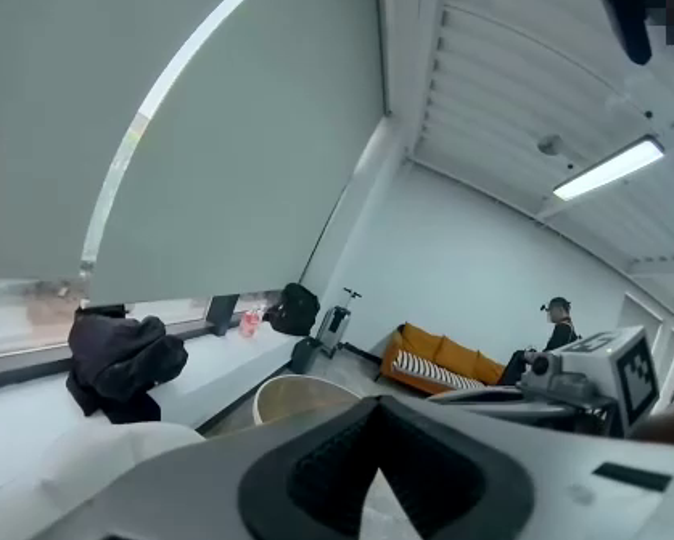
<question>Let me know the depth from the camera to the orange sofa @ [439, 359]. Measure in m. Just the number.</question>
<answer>2.612</answer>
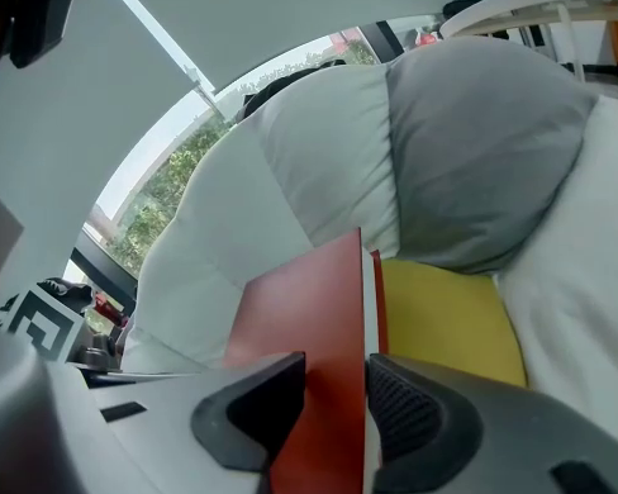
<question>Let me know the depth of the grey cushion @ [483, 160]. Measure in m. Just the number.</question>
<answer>0.118</answer>
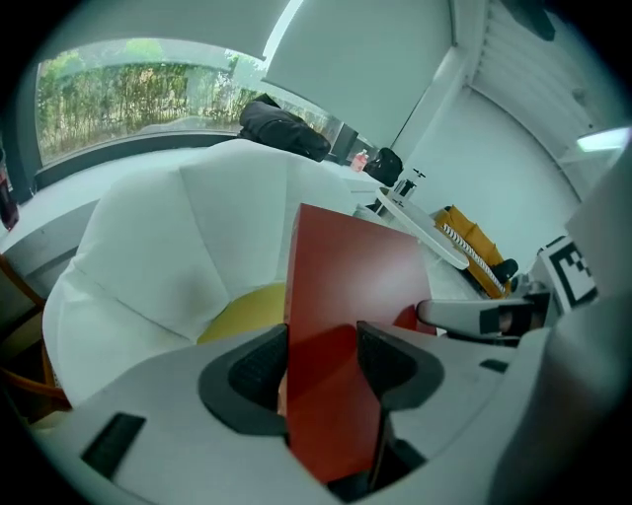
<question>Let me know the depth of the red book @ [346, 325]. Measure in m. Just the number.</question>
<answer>0.099</answer>
